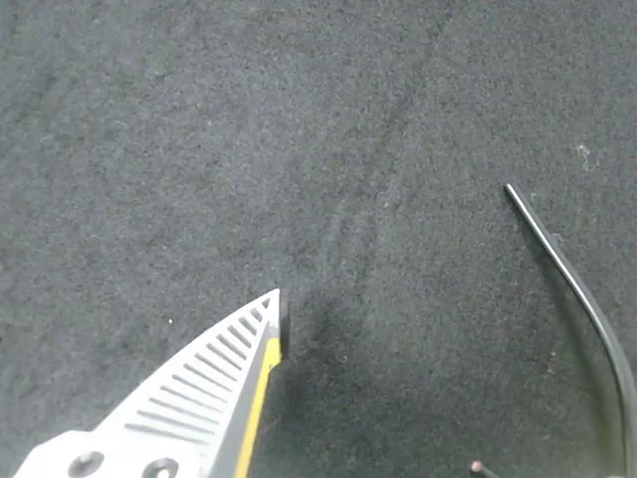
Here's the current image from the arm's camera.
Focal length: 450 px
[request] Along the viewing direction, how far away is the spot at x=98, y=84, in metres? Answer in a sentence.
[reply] The distance between the camera and the spot at x=98, y=84 comes out to 0.168 metres.
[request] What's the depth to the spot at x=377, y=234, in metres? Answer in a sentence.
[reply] Measured from the camera, the spot at x=377, y=234 is 0.160 metres away.
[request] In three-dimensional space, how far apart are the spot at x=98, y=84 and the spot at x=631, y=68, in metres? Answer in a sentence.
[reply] Measured in 3D, the distance from the spot at x=98, y=84 to the spot at x=631, y=68 is 0.219 metres.
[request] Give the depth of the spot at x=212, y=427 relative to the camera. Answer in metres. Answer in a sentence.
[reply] The spot at x=212, y=427 is at a depth of 0.084 metres.
